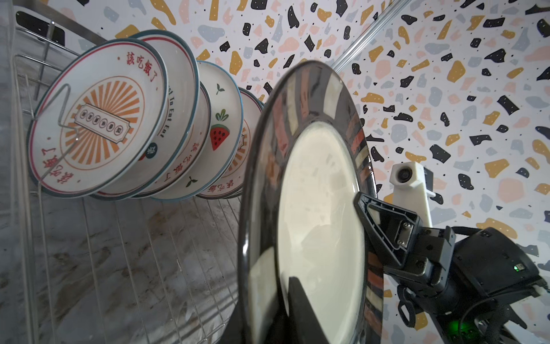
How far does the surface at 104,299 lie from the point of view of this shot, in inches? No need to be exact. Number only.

8

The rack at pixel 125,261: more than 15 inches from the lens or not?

no

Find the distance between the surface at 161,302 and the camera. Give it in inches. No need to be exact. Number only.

9

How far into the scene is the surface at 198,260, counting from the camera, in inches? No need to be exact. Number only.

12

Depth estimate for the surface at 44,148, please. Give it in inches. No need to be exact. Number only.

9

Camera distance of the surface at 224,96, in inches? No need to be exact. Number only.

11

